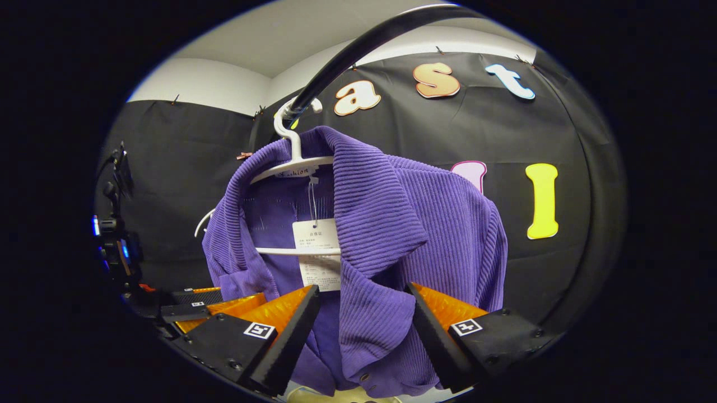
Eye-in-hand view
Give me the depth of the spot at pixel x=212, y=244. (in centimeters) 15.7 centimeters
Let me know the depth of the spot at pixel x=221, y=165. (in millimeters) 852 millimeters
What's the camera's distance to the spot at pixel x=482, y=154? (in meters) 0.460 meters
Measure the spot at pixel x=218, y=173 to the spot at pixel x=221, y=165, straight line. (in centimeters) 6.0 centimeters
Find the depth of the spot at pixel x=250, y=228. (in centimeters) 16.8 centimeters
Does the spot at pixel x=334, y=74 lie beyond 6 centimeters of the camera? yes
